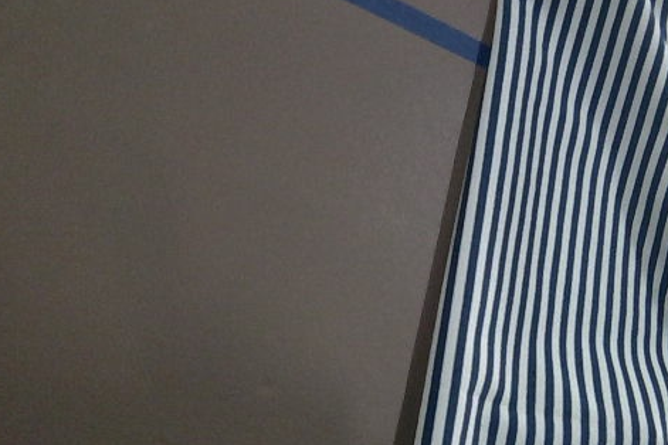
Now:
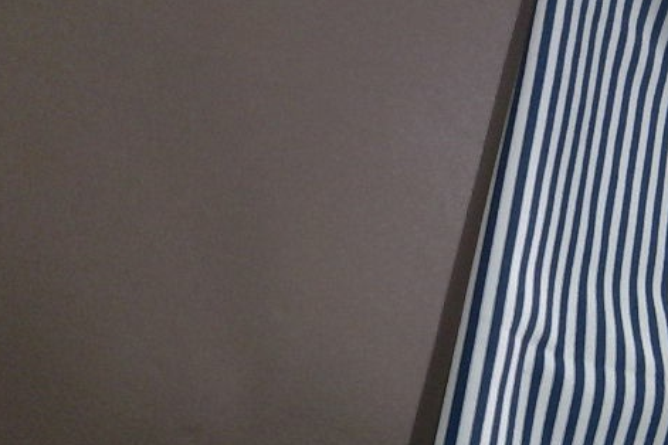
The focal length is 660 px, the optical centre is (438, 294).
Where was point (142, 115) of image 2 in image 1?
[140, 222]
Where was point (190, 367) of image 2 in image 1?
[189, 441]
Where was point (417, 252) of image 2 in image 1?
[384, 325]
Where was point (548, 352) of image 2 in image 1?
[502, 407]
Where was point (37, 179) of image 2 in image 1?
[52, 286]
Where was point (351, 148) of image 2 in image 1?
[322, 236]
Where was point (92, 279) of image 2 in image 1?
[102, 370]
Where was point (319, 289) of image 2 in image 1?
[299, 364]
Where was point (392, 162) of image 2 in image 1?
[359, 246]
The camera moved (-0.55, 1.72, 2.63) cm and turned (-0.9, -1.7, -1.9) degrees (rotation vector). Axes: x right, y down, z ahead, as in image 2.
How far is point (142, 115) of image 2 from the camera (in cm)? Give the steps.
Match in image 1: (140, 222)
Lens distortion: small
Corrected for the turn = (140, 222) rotated by (0.9, 1.7, 1.9) degrees = (165, 203)
Shift in y = 203 - 115 = 88 px
Pixels from centre = 203 - 294 = -91 px
Depth = (focal length * move down - pixels from centre * move ahead) / shift = (660 * 1.72 - (-91) * 2.63) / 88 = (1135.2 - (-239.33)) / 88 = 1374.53 / 88 = 15.6 cm
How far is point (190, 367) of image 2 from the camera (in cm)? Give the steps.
Match in image 1: (189, 441)
Lens distortion: small
Corrected for the turn = (189, 441) rotated by (0.9, 1.7, 1.9) degrees = (207, 421)
Shift in y = 421 - 367 = 54 px
Pixels from centre = 421 - 294 = 127 px
Depth = (focal length * move down - pixels from centre * move ahead) / shift = (660 * 1.72 - 127 * 2.63) / 54 = (1135.2 - 334.01) / 54 = 801.19 / 54 = 14.8 cm
